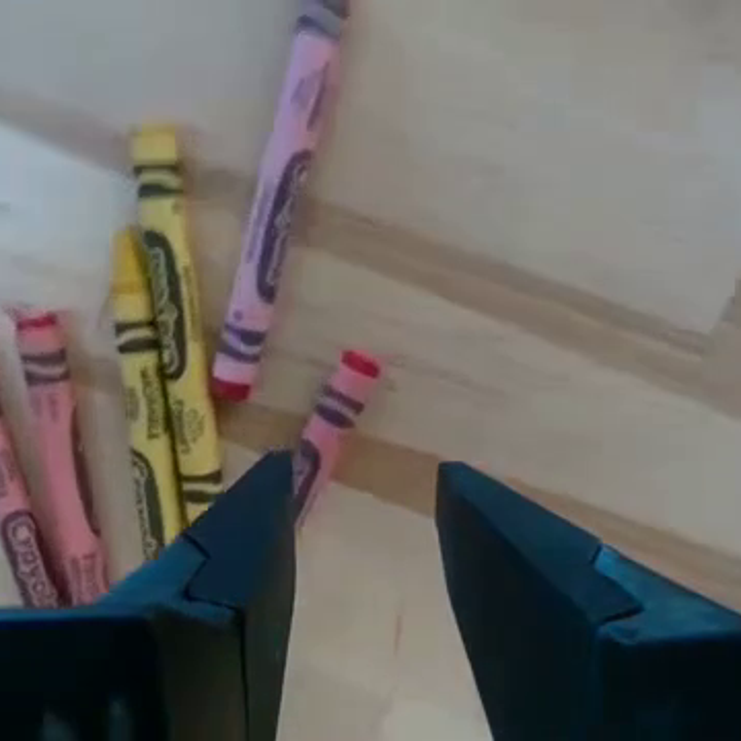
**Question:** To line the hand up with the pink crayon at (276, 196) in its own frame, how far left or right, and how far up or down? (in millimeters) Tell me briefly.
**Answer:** Go 19 mm left and 42 mm up.

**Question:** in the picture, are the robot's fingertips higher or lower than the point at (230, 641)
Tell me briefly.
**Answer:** The robot's fingertips are higher in the picture.

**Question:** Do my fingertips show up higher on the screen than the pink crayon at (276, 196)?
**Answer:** No.

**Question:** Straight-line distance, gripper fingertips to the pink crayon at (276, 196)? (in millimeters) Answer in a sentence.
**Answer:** The distance separating the pink crayon at (276, 196) from the fingertips is 57 mm.

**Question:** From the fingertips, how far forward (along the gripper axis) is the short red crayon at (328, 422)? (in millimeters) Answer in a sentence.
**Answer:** Along the tool axis, the short red crayon at (328, 422) sits beyond the tool tip by 28 mm.

